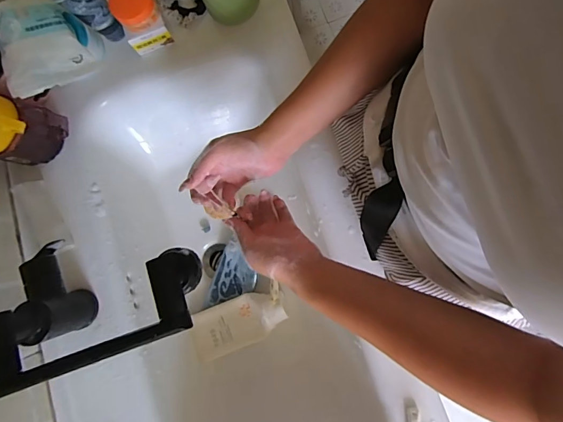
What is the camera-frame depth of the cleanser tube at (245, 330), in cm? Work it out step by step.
Edge pixels: (194, 340), (282, 305)
Actual size parallel to the image plane ≈ 14.9 cm
Apparent size = √((282 − 194)² + (340 − 305)²) = 95 px
Focal length ≈ 400 px
Depth = focal length × actual size / apparent size = 400 × 14.9 / 95 = 62.7 cm
